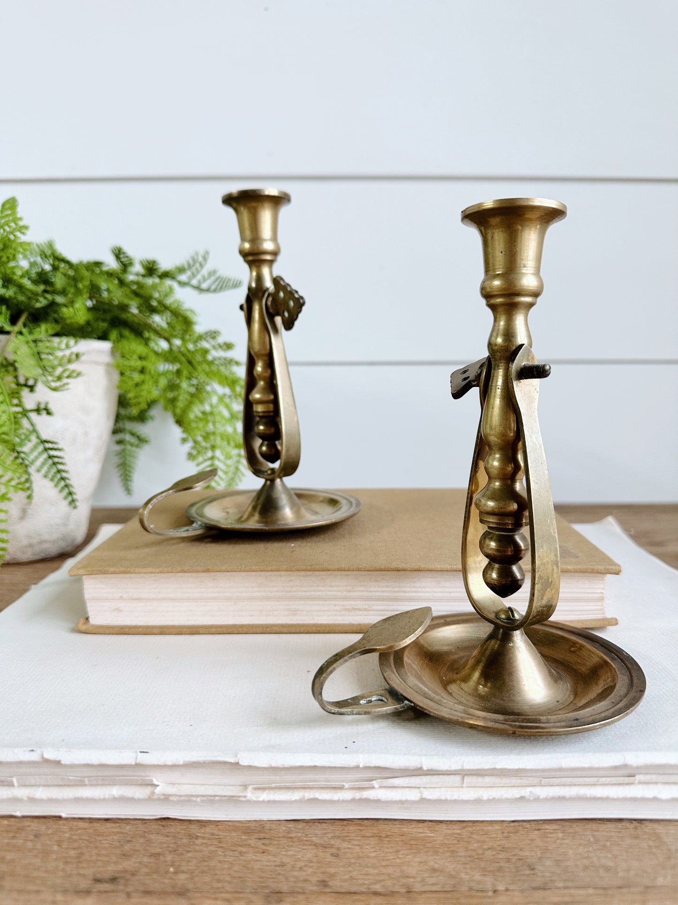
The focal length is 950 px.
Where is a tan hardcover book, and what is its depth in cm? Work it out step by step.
Pixel: (310, 570)
Edges: (71, 570), (613, 561)
Size in pixels = sqrt((613 - 71)^2 + (570 - 561)^2) = 542 px
Actual size ≈ 23.8 cm
Depth = focal length * actual size / size in pixels = 950 * 23.8 / 542 = 41.7 cm
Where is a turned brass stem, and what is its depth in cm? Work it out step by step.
Pixel: (508, 334)
Edges: (500, 595), (514, 198)
Size in pixels = sqrt((514 - 500)^2 + (595 - 198)^2) = 397 px
Actual size ≈ 13.4 cm
Depth = focal length * actual size / size in pixels = 950 * 13.4 / 397 = 32.1 cm
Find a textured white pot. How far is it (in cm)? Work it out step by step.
Pixel: (79, 452)
Edges: (36, 558), (103, 341)
Size in pixels = sqrt((103 - 36)^2 + (558 - 341)^2) = 227 px
Actual size ≈ 12.6 cm
Depth = focal length * actual size / size in pixels = 950 * 12.6 / 227 = 52.7 cm
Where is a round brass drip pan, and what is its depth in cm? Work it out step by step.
Pixel: (559, 648)
Edges: (379, 664), (644, 688)
Size in pixels = sqrt((644 - 379)^2 + (688 - 664)^2) = 266 px
Actual size ≈ 9.5 cm
Depth = focal length * actual size / size in pixels = 950 * 9.5 / 266 = 33.9 cm
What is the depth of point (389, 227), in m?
0.682
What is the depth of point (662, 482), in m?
0.720
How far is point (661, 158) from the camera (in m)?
0.680
